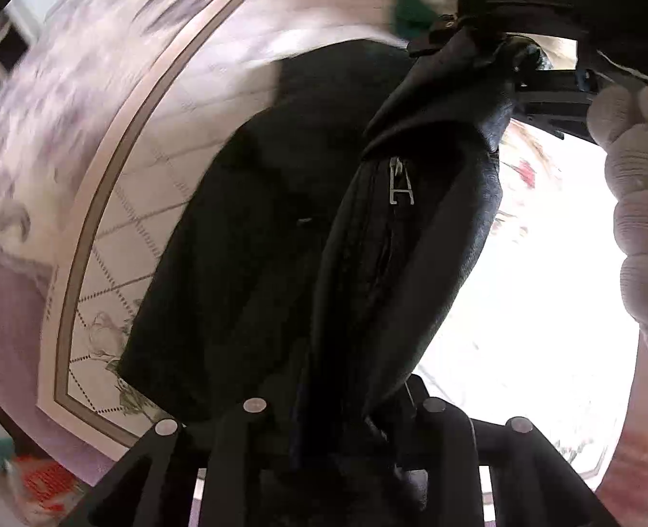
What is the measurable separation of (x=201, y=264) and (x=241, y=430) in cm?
16.6

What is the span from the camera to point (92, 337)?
0.667 ft

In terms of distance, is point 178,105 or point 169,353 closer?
point 169,353

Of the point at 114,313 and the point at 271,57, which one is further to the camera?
the point at 271,57

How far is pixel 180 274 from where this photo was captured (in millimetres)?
210

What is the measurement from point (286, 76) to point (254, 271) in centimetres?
20.5

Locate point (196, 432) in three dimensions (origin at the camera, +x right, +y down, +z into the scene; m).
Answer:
(-0.038, 0.049, 0.071)

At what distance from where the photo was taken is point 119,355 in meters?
0.204

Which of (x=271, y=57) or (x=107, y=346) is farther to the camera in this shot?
(x=271, y=57)

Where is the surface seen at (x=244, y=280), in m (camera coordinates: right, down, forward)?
(-0.057, 0.012, 0.208)

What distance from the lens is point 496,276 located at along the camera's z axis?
236 millimetres

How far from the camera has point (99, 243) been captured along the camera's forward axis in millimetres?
217

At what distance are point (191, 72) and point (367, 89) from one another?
196 mm

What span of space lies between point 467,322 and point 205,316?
0.689 feet

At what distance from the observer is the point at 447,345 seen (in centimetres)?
22.1

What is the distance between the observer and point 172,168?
0.768 ft

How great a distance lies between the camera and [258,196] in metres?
0.221

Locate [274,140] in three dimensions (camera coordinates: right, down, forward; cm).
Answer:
(-4.2, -10.1, 22.6)

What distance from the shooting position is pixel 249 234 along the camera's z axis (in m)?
0.215

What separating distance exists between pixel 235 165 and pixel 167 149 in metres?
0.079

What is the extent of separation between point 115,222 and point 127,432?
0.194 meters
